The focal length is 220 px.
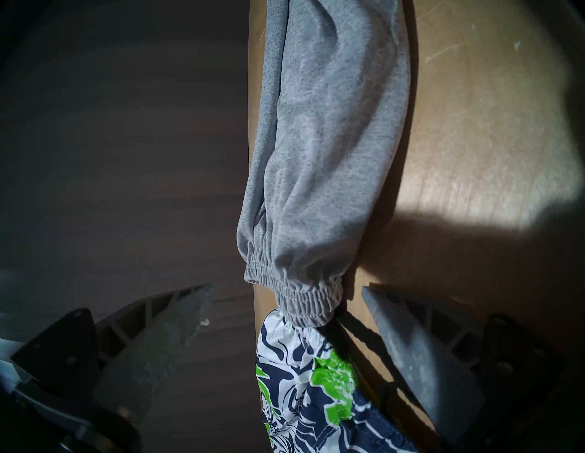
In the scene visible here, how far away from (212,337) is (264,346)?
96.5 cm

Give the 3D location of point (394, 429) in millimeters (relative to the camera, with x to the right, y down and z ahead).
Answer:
(50, 97, 85)

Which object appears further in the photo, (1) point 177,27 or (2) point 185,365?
(2) point 185,365

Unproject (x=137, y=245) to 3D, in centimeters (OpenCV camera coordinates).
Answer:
(-57.9, 8.0, 79.9)

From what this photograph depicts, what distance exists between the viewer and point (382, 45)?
0.232ft

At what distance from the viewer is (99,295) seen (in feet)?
2.584

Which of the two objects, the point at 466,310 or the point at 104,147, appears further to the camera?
the point at 104,147

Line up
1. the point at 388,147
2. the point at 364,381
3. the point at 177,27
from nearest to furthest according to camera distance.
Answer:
the point at 388,147
the point at 364,381
the point at 177,27

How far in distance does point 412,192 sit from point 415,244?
0.022 m

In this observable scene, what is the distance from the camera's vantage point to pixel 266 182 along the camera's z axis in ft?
0.570

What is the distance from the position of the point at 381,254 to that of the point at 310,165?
0.190 feet

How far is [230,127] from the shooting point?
794mm

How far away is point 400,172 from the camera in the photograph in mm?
95

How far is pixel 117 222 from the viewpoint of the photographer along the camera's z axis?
29.56 inches

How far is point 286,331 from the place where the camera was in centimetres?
18.1

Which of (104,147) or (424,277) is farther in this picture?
(104,147)

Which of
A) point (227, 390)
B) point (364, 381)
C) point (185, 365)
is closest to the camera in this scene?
point (364, 381)

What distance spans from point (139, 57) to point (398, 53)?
90.9cm

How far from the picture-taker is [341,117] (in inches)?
3.25

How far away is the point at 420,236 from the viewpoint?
88 millimetres

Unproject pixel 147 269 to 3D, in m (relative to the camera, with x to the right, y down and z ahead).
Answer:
(-0.564, 0.178, 0.836)

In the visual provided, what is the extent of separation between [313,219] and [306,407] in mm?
167

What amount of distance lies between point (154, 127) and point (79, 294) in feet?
2.403
